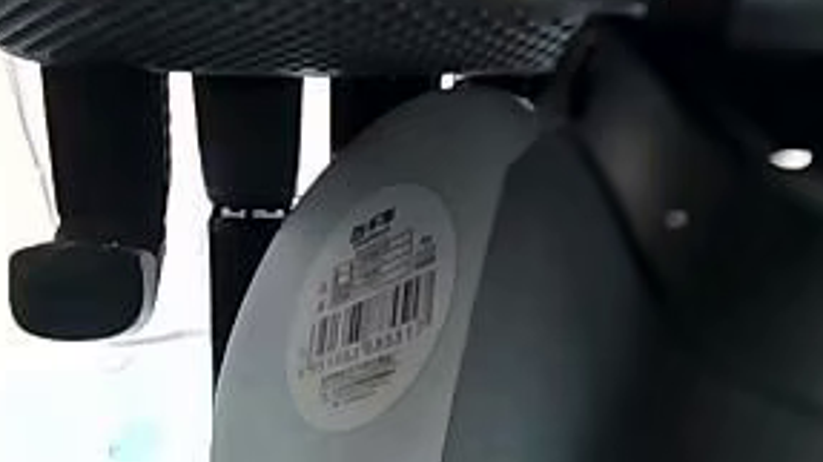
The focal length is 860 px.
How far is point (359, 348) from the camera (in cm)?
9.3
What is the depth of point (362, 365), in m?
0.092
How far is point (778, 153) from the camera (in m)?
0.042
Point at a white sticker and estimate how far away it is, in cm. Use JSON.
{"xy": [379, 285], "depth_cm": 9.4}
